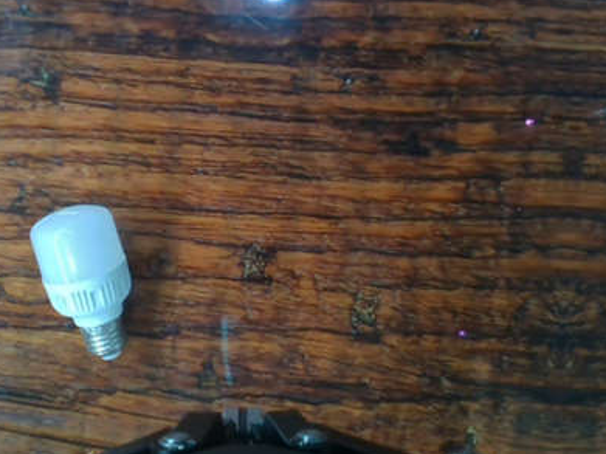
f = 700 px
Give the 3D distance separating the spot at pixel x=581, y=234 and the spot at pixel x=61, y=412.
13.7 in
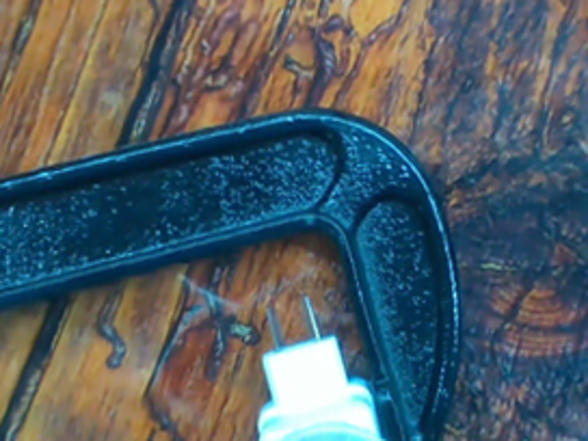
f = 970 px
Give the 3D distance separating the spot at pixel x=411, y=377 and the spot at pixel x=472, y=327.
1.3 in
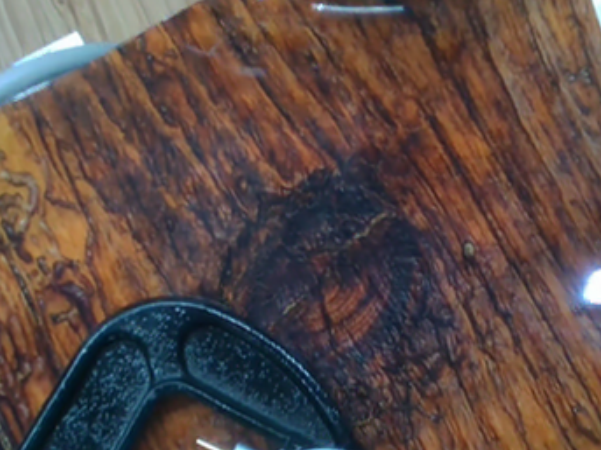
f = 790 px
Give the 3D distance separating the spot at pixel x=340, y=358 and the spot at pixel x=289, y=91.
5.1 in
